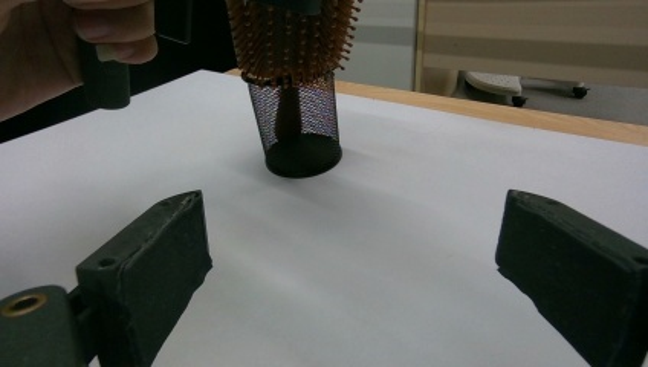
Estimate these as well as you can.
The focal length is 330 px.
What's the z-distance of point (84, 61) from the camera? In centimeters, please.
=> I'd estimate 19 centimeters.
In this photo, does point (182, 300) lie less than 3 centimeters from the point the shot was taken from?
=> nope
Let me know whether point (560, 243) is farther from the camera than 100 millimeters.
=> nope
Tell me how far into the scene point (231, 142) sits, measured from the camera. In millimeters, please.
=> Its depth is about 407 millimeters.
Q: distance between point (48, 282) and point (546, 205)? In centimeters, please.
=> About 32 centimeters, straight-line.
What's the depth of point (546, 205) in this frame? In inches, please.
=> I'd estimate 3 inches.
